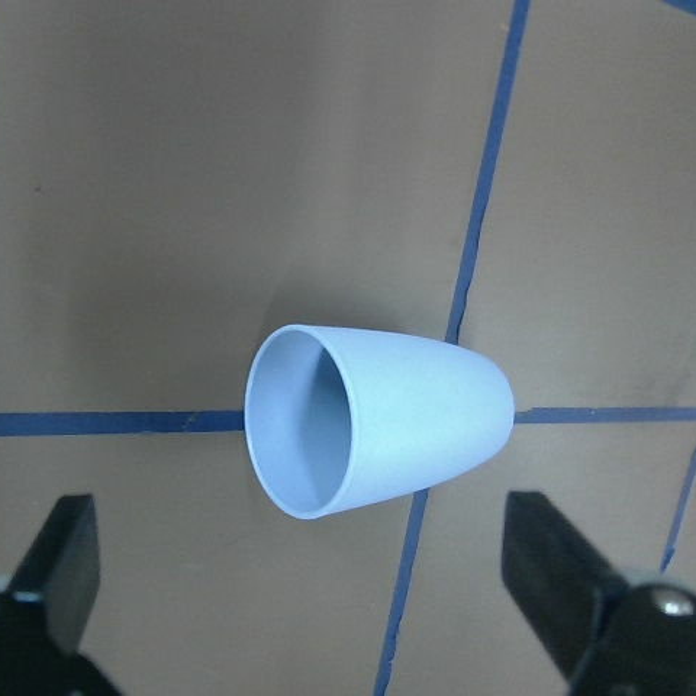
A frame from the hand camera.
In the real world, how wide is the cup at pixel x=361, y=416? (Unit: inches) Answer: 2.7 in
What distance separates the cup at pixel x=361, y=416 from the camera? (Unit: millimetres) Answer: 247 mm
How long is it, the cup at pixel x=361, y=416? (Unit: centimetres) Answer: 12.0 cm
